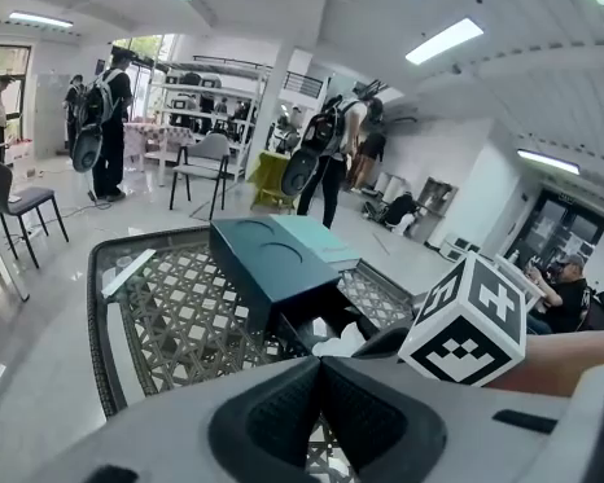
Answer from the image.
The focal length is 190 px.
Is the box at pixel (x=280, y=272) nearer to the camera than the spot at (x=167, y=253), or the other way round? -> the box at pixel (x=280, y=272)
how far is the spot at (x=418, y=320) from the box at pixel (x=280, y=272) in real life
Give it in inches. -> approximately 8.2 inches
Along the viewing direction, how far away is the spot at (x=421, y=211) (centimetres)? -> approximately 345.6 centimetres
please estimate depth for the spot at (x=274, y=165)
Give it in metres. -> approximately 2.202 metres
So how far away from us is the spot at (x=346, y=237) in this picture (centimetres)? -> approximately 257.2 centimetres
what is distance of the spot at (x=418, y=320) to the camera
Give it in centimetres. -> approximately 13.6 centimetres
